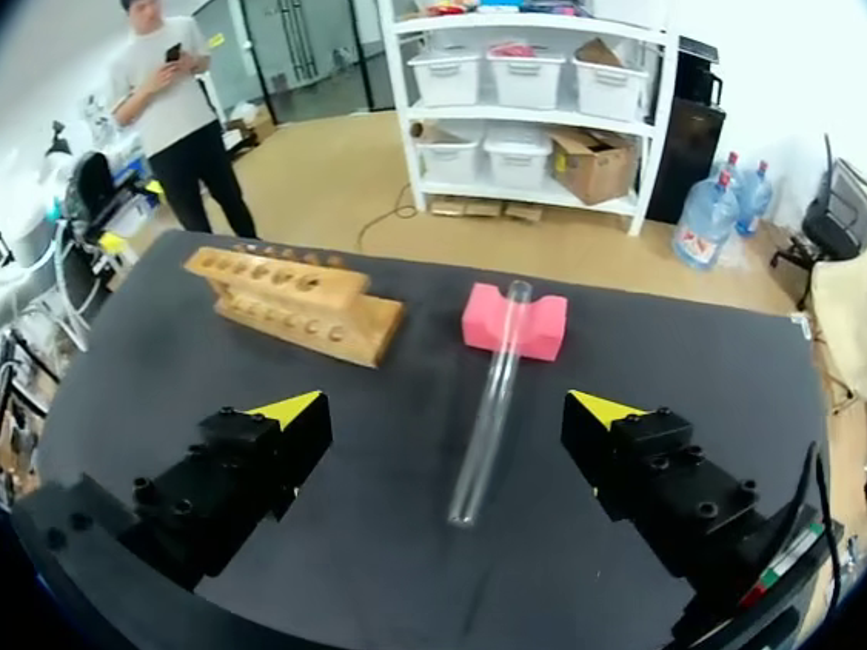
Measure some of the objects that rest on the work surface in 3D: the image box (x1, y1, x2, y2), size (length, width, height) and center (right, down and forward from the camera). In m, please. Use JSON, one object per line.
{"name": "wooden test tube rack", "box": [185, 246, 403, 368], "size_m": [0.242, 0.064, 0.087], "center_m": [-0.158, -0.016, 0.292]}

